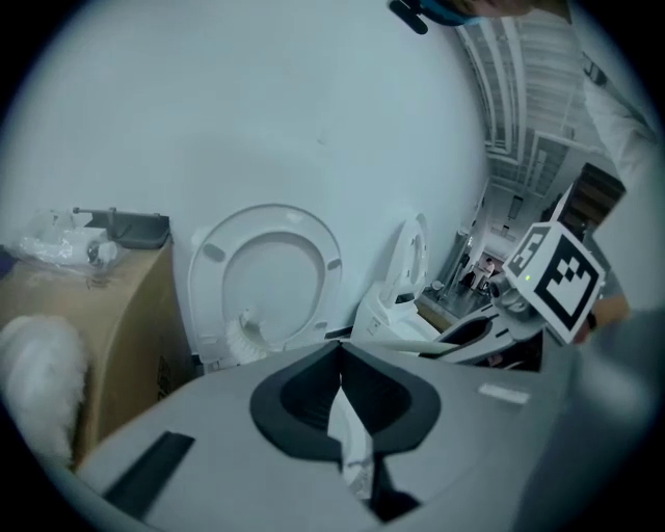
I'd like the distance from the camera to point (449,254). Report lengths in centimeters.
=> About 186.4 cm
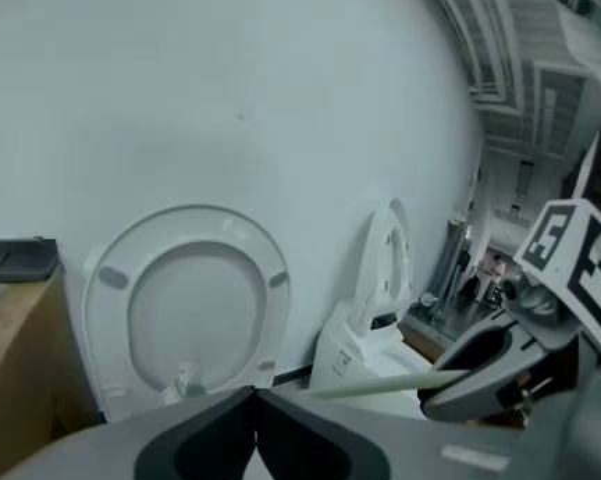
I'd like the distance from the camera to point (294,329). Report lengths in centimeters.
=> About 86.6 cm
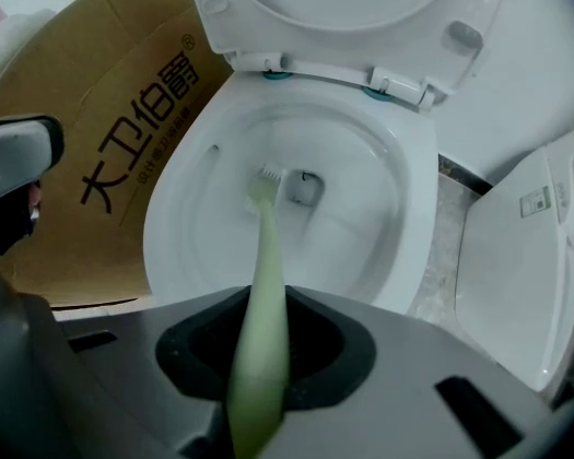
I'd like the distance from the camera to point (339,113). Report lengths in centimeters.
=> About 21.8 cm
